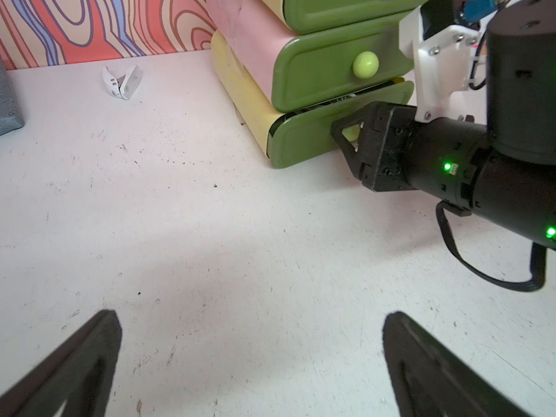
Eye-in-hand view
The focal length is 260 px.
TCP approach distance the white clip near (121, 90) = 329 mm
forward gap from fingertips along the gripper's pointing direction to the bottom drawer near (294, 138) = 221 mm
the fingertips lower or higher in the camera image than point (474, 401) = higher
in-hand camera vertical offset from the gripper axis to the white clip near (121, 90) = 21 mm up
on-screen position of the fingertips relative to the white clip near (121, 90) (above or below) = below
